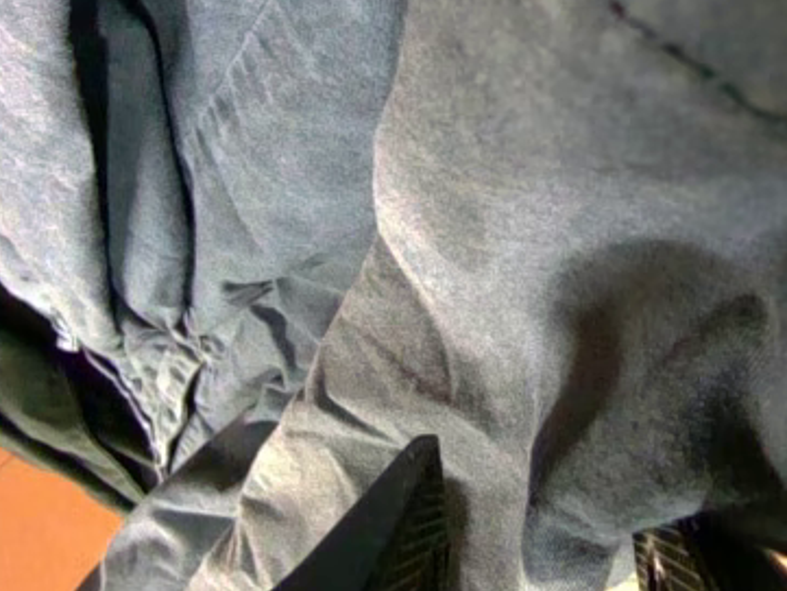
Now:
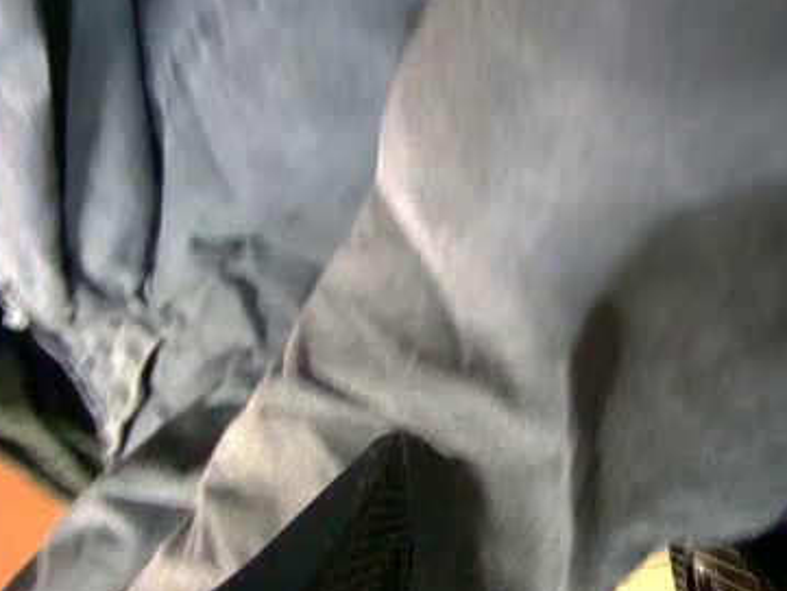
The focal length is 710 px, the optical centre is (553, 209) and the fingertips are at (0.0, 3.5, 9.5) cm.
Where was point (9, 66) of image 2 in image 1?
[59, 151]
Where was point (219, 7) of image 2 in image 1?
[233, 94]
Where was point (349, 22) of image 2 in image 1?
[343, 112]
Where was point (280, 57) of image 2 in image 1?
[288, 138]
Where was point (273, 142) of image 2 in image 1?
[288, 205]
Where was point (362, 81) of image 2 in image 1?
[359, 158]
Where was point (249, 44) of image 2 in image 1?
[261, 127]
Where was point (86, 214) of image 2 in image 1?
[129, 259]
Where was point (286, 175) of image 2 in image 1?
[302, 231]
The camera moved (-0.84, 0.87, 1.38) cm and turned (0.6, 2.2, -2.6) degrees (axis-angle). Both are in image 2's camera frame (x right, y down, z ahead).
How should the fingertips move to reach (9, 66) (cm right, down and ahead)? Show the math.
Same point in image 1: (59, 151)
Lens distortion: small
With the camera's turn undone = (59, 151) rotated by (-0.6, -2.2, 2.6) degrees = (21, 133)
Parallax in y = 133 - 66 = 67 px
Pixels from centre = 133 - 209 = -76 px
Depth = (focal length * move down - pixels from centre * move ahead) / parallax = (710 * 0.87 - (-76) * 1.38) / 67 = (617.7 - (-104.88)) / 67 = 722.58 / 67 = 10.8 cm
Right of the camera = (x - centre x) * depth / focal length = (9 - 553) * 10.8 / 710 = -8.3 cm
Down from the camera = (y - centre y) * depth / focal length = (66 - 209) * 10.8 / 710 = -2.2 cm
Offset = (right, down, depth) - fingertips = (-8.3, -2.2, 10.8) - (0.0, 3.5, 9.5) = (-8.3, -5.7, 1.3) cm
Between the fingers? no
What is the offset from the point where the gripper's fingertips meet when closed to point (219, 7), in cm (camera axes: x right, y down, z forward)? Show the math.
Same point in image 1: (233, 94)
Lens distortion: small
With the camera's turn undone = (233, 94) rotated by (-0.6, -2.2, 2.6) degrees = (206, 84)
Parallax in y = 84 - 7 = 77 px
Pixels from centre = 84 - 209 = -125 px
Depth = (focal length * move down - pixels from centre * move ahead) / parallax = (710 * 0.87 - (-125) * 1.38) / 77 = (617.7 - (-172.5)) / 77 = 790.2 / 77 = 10.3 cm
Right of the camera = (x - centre x) * depth / focal length = (219 - 553) * 10.3 / 710 = -4.8 cm
Down from the camera = (y - centre y) * depth / focal length = (7 - 209) * 10.3 / 710 = -2.9 cm
Offset = (right, down, depth) - fingertips = (-4.8, -2.9, 10.3) - (0.0, 3.5, 9.5) = (-4.8, -6.4, 0.8) cm
Between the fingers? no
